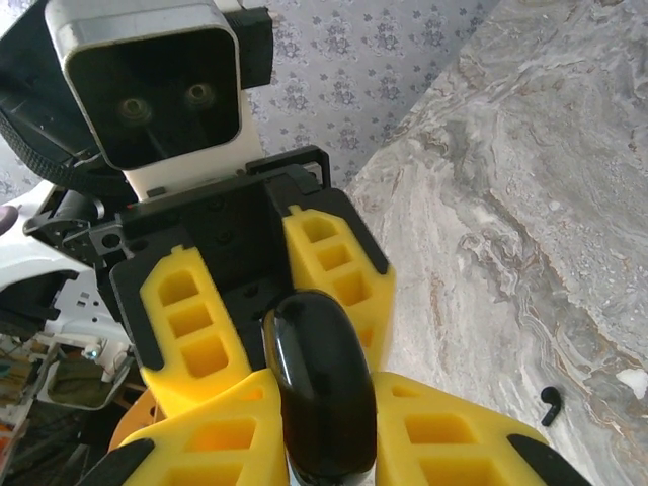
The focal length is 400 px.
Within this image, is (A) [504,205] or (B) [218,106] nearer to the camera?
(B) [218,106]

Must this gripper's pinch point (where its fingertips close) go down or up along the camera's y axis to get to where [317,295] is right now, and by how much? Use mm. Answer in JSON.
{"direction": "up", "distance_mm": 24}

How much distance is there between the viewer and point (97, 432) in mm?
2925

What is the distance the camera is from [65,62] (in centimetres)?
8.9

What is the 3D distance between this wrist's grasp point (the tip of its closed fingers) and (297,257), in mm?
50

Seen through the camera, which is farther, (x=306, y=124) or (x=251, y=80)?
(x=306, y=124)

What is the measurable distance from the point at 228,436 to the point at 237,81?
0.302 feet

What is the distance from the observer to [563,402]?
0.322 m

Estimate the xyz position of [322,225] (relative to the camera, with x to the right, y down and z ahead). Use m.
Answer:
(-0.001, -0.006, 0.137)

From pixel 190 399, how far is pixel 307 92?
26.20 inches

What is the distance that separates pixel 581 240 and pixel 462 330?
0.479 ft

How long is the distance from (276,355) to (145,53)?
0.079 m

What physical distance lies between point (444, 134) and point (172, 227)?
1.755 feet

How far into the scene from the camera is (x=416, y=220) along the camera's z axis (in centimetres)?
55.7

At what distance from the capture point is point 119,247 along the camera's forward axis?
0.138 metres

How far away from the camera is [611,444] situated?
288 millimetres

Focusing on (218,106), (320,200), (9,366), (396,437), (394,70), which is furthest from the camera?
(9,366)

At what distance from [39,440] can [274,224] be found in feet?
11.920

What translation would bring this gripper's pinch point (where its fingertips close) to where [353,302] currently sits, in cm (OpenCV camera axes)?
(0.8, -1.7, 3.4)

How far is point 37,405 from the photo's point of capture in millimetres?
2818

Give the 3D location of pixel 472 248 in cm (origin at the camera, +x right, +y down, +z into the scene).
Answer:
(17.2, 0.6, 46.1)

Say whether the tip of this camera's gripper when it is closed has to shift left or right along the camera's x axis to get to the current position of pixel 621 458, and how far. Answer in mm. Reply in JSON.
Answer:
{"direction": "right", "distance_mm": 210}

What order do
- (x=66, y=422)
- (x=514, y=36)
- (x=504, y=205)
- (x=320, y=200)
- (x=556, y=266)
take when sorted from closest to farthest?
(x=320, y=200) → (x=556, y=266) → (x=504, y=205) → (x=514, y=36) → (x=66, y=422)

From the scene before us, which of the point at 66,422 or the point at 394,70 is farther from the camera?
the point at 66,422

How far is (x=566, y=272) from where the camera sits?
1.199 feet

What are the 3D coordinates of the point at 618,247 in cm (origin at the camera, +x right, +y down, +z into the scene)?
(25.5, 0.4, 34.1)

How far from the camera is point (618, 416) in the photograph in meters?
0.291
